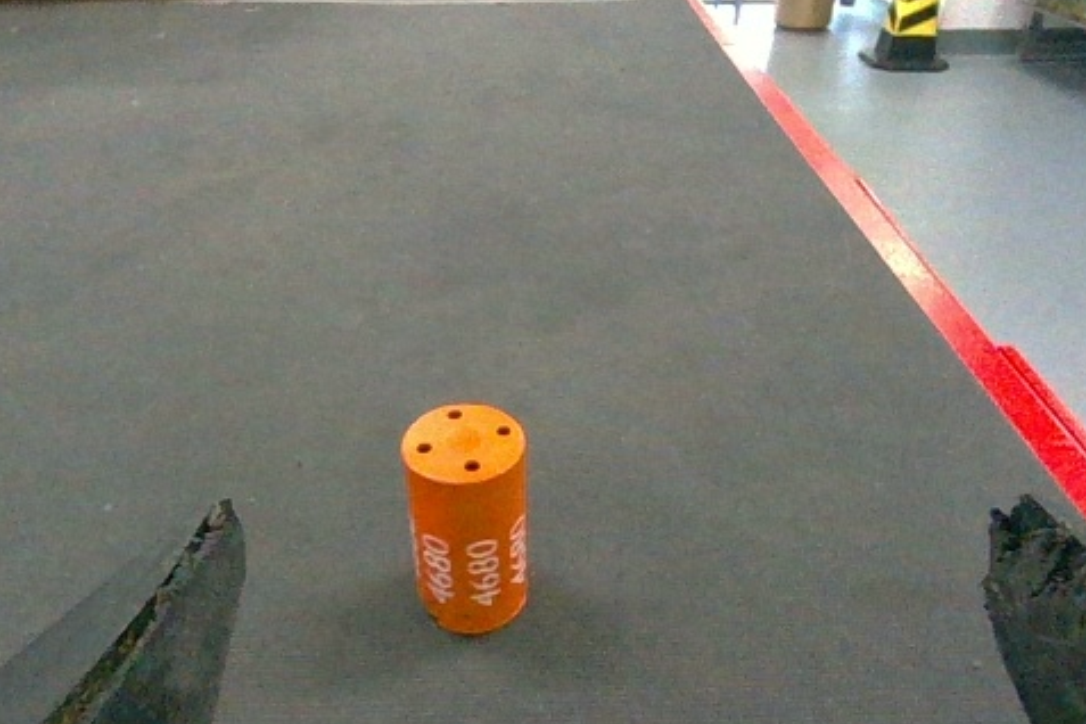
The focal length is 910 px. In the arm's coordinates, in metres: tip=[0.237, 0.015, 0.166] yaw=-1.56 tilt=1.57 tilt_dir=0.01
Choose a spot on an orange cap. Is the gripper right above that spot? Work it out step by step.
Orange cap: at (463, 517)
Spot straight below the gripper: below the picture
Offset right in the picture: about -0.031 m
Offset up in the picture: about 0.169 m
Picture right, in the arm's axes = (cos(yaw), sin(yaw)) = (cos(-1.56), sin(-1.56)) = (0.011, -1.000)
Picture up, in the arm's axes = (-sin(yaw), cos(yaw)) = (1.000, 0.011)
Move = offset right * picture right + offset up * picture up = -0.031 * (0.011, -1.000) + 0.169 * (1.000, 0.011) = (0.169, 0.033) m
Target = tip + move = (0.237, 0.015) + (0.169, 0.033) = (0.406, 0.048) m
Distance to move = sqrt(0.169^2 + 0.033^2) = 0.172 m
Lined up (within 0.02 m)? 0.172 >= 0.02, so no
